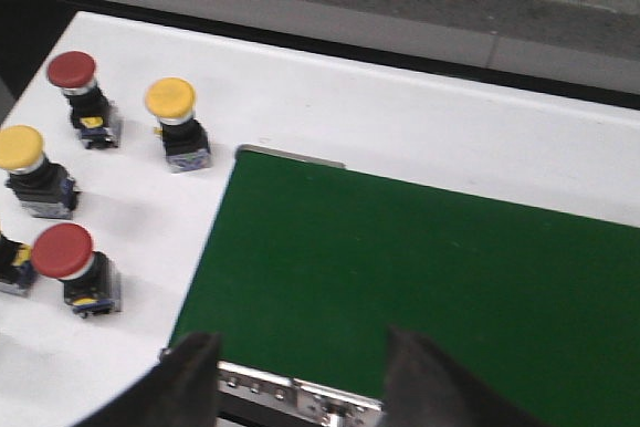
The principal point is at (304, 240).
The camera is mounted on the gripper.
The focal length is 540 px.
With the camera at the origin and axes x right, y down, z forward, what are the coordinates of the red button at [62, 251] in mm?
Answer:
[-151, 7, 340]
